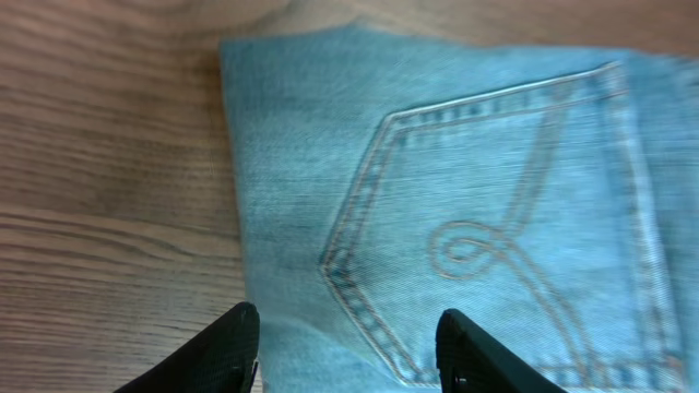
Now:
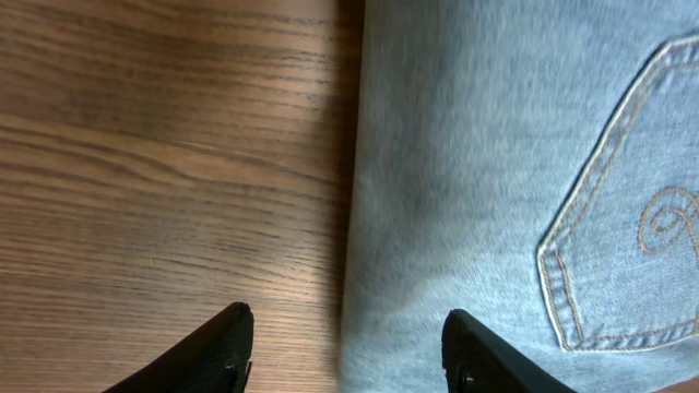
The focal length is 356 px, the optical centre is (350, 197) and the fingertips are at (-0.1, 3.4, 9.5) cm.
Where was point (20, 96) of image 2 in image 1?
[57, 195]
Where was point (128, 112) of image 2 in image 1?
[142, 204]
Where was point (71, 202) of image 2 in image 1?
[88, 278]
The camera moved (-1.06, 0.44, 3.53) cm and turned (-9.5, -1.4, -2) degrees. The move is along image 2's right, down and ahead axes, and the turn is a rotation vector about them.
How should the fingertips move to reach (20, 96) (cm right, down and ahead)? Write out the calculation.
In image 1: (57, 195)
Lens distortion: small
Without the rotation = (57, 195) rotated by (9.5, 1.4, 2) degrees = (68, 126)
Parallax in x = 68 - 20 = 48 px
Pixels from centre = 68 - 350 = -282 px
Depth = (focal length * move right - pixels from centre * move ahead) / parallax = (356 * (-1.06) - (-282) * 3.53) / 48 = (-377.36 - (-995.46)) / 48 = 618.1 / 48 = 12.9 cm
Right of the camera = (x - centre x) * depth / focal length = (20 - 350) * 12.9 / 356 = -12.0 cm
Down from the camera = (y - centre y) * depth / focal length = (96 - 197) * 12.9 / 356 = -3.7 cm
From the fingertips = (right, down, depth) - fingertips = (-12.0, -3.7, 12.9) - (-0.1, 3.4, 9.5) = (-11.9, -7.1, 3.4) cm
Between the fingers? no
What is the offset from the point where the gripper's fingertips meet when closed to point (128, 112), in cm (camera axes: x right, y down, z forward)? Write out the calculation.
In image 1: (142, 204)
Lens distortion: small
Without the rotation = (142, 204) rotated by (9.5, 1.4, 2) degrees = (152, 138)
Parallax in y = 138 - 112 = 26 px
Pixels from centre = 138 - 197 = -59 px
Depth = (focal length * move down - pixels from centre * move ahead) / parallax = (356 * 0.44 - (-59) * 3.53) / 26 = (156.64 - (-208.27)) / 26 = 364.91 / 26 = 14.0 cm
Right of the camera ~ -8.9 cm
Down from the camera ~ -3.4 cm
From the fingertips = (right, down, depth) - fingertips = (-8.9, -3.4, 14.0) - (-0.1, 3.4, 9.5) = (-8.8, -6.8, 4.5) cm
Between the fingers? no
